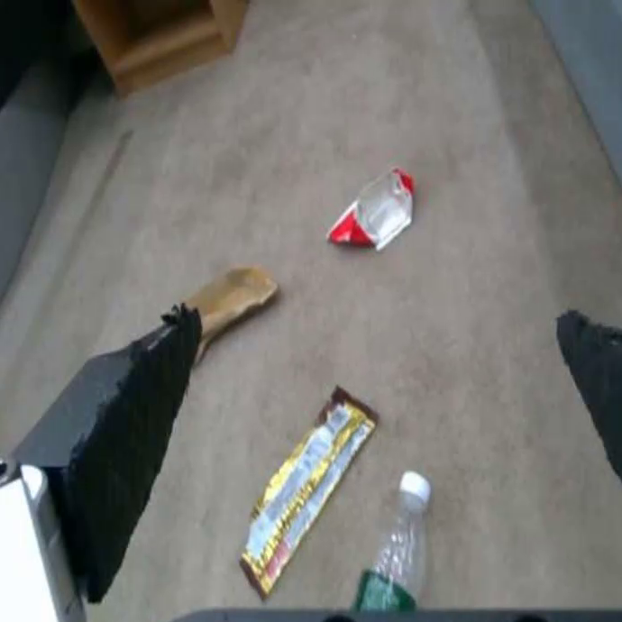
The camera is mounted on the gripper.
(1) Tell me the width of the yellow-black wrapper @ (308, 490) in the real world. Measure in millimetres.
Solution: roughly 76 millimetres
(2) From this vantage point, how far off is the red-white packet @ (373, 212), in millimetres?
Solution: It's roughly 720 millimetres from the lens.
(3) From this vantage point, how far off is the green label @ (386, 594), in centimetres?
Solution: The green label @ (386, 594) sits about 39.9 centimetres away.
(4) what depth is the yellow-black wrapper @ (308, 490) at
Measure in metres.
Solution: The camera is 0.531 metres from the yellow-black wrapper @ (308, 490).
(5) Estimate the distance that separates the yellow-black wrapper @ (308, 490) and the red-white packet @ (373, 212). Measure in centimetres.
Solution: Approximately 35.6 centimetres.
